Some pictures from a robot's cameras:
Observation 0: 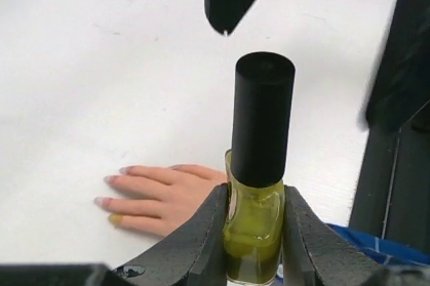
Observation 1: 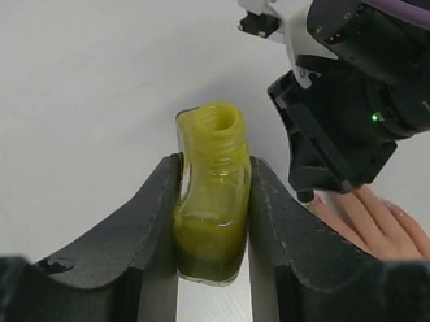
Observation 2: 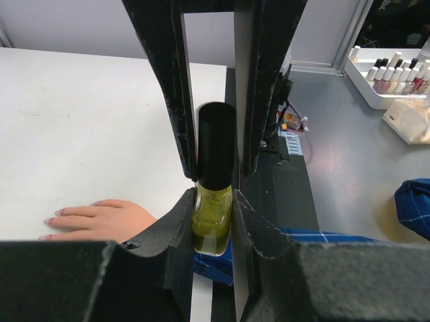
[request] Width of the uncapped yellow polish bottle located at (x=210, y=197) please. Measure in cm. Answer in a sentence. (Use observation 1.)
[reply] A grasp on the uncapped yellow polish bottle located at (x=210, y=197) requires a jaw opening of about 1.7 cm.
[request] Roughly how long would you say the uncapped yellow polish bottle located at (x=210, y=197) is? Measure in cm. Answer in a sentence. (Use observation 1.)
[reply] Tip to tip, the uncapped yellow polish bottle located at (x=210, y=197) measures about 4.6 cm.
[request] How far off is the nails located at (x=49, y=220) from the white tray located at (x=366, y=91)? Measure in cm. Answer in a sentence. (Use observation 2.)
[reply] The 3D distance between the white tray located at (x=366, y=91) and the nails located at (x=49, y=220) comes to 75.4 cm.
